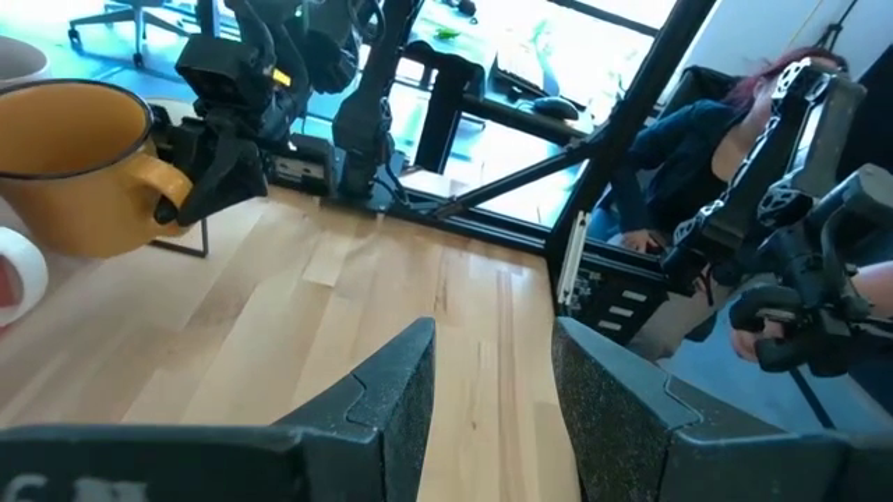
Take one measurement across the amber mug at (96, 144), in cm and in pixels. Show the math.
True span ≈ 13.6 cm
Endpoints: (96, 81), (96, 257)
Span in the image = 257 − 81 = 176 px
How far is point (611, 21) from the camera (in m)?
3.193
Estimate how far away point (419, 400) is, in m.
0.081
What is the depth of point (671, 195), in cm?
140.9
